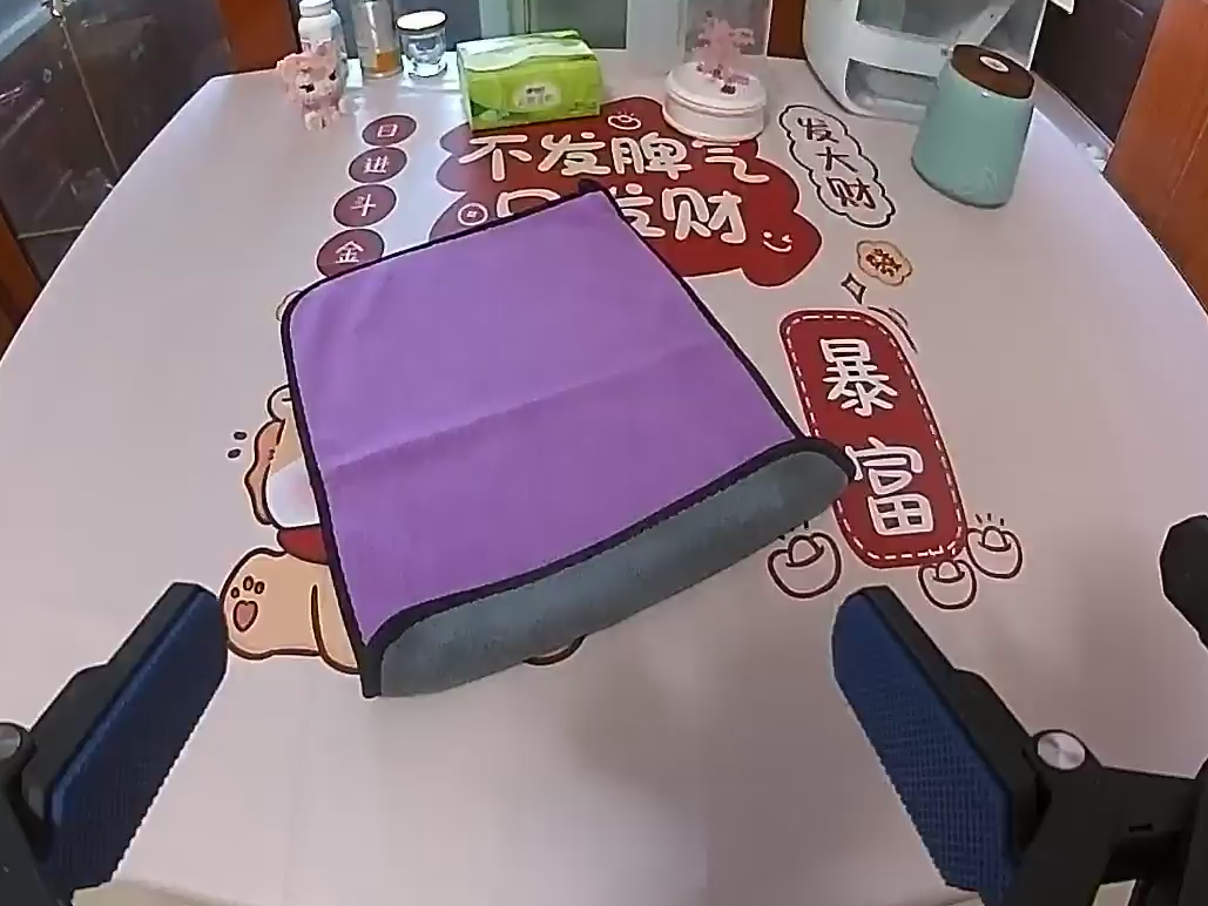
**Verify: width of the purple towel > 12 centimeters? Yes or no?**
yes

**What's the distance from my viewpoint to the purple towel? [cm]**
45.8

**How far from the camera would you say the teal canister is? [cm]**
54.9

